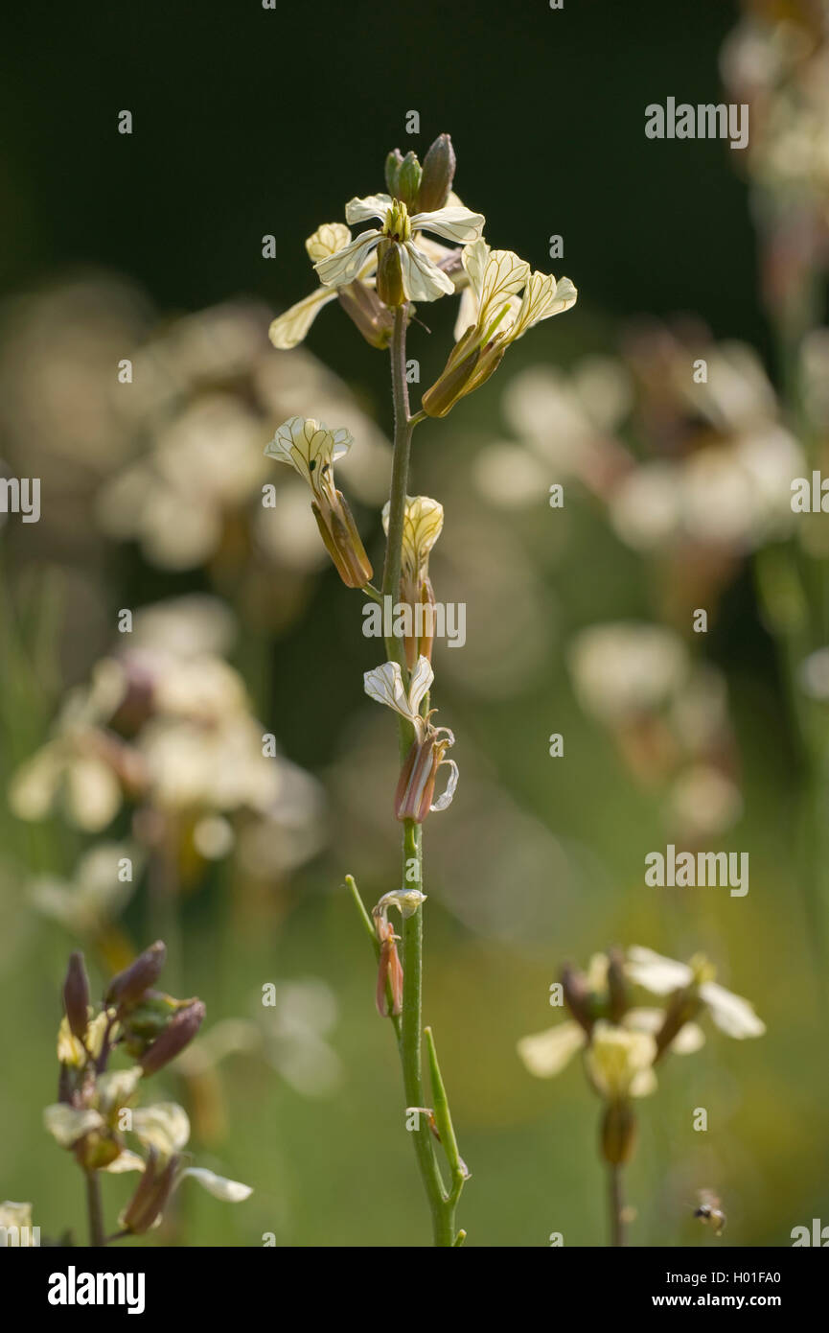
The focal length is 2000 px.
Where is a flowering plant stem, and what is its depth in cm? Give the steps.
Position in the image: (409, 865)
Edge pixels: (396, 312), (443, 1245)
Size in the image = √((443 − 396)² + (1245 − 312)²) = 934 px
Real size ≈ 10.1 cm
Depth = focal length × real size / size in the image = 2000 × 10.1 / 934 = 21.6 cm
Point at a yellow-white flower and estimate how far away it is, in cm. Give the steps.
Position in the image: (327, 498)
Edge pixels: (296, 417), (361, 587)
Size in the image = √((361 − 296)² + (587 − 417)²) = 182 px
Real size ≈ 2.1 cm
Depth = focal length × real size / size in the image = 2000 × 2.1 / 182 = 23.1 cm
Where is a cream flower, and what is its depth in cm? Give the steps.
Position in the image: (402, 243)
Edge pixels: (317, 260), (480, 233)
Size in the image = √((480 − 317)² + (260 − 233)²) = 165 px
Real size ≈ 1.8 cm
Depth = focal length × real size / size in the image = 2000 × 1.8 / 165 = 21.8 cm
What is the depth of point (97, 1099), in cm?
22.6
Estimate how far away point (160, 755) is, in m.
0.317
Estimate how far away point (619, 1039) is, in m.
0.248
